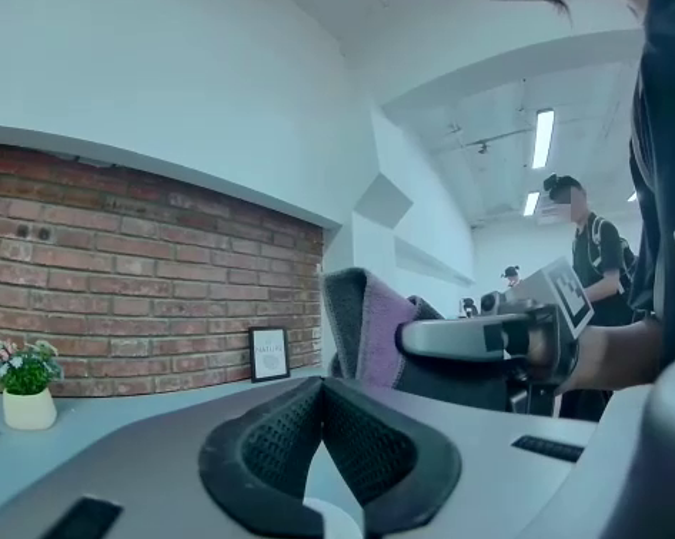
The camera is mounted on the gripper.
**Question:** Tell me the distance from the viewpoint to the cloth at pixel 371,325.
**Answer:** 0.154 m.

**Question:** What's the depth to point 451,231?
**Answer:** 2.972 m.

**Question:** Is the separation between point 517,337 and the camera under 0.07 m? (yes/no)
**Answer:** No.

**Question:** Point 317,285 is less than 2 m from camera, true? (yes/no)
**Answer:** Yes.

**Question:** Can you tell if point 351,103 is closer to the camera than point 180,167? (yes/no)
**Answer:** No.

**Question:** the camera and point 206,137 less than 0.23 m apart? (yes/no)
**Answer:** No.

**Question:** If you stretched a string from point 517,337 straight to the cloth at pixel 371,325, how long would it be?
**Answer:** 0.105 m.

